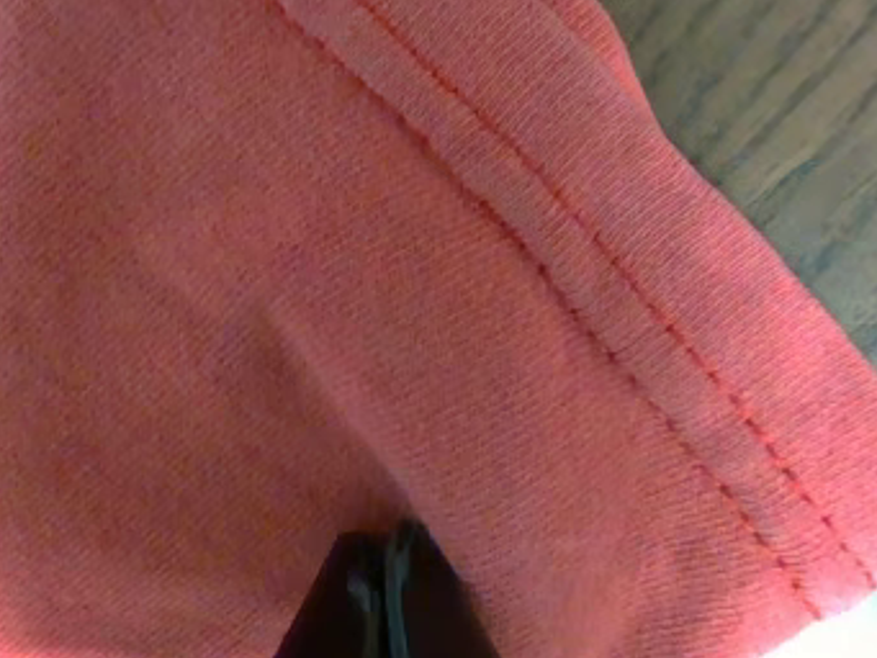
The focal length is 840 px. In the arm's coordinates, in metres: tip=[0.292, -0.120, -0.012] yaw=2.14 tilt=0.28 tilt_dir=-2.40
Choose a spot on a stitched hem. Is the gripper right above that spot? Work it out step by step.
Stitched hem: at (646, 320)
Spot straight below the gripper: (380, 587)
Offset right in the picture ~ 0.028 m
Offset up in the picture ~ 0.032 m
Picture right, in the arm's axes = (cos(yaw), sin(yaw)) = (cos(2.14), sin(2.14)) = (-0.539, 0.842)
Picture up, in the arm's axes = (-sin(yaw), cos(yaw)) = (-0.842, -0.539)
Move = offset right * picture right + offset up * picture up = 0.028 * (-0.539, 0.842) + 0.032 * (-0.842, -0.539) = (-0.042, 0.006) m
New position = tip + move = (0.292, -0.120) + (-0.042, 0.006) = (0.250, -0.114) m
Distance to move = sqrt((-0.042)**2 + 0.006**2) = 0.042 m
Lined up (within 0.02 m)? 0.042 >= 0.02, so no
